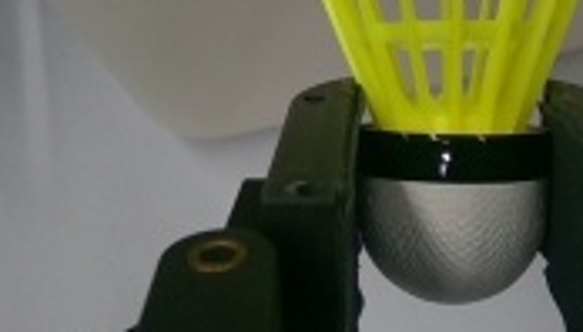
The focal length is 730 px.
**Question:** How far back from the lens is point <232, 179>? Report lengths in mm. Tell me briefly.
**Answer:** Point <232, 179> is at a depth of 308 mm.

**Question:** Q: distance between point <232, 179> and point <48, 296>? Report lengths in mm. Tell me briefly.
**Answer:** The Euclidean distance from point <232, 179> to point <48, 296> measures 82 mm.

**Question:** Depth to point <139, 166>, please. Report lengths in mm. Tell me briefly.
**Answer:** Measured from the camera, point <139, 166> is 314 mm away.

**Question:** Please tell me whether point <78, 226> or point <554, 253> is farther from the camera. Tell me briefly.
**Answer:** Measured from the camera, the farther of point <78, 226> and point <554, 253> is point <78, 226>.

